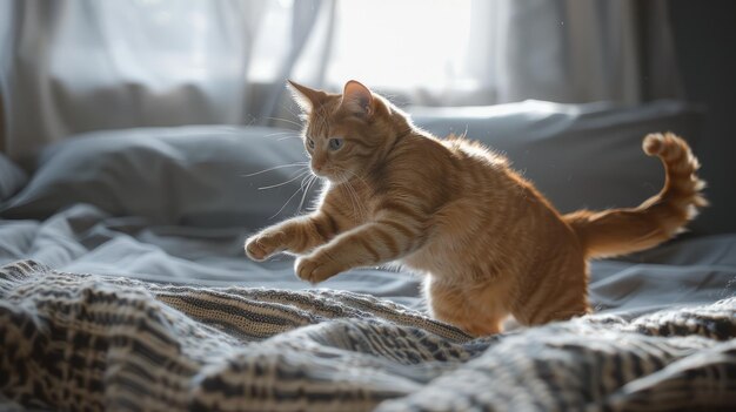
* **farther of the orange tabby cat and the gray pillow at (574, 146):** the gray pillow
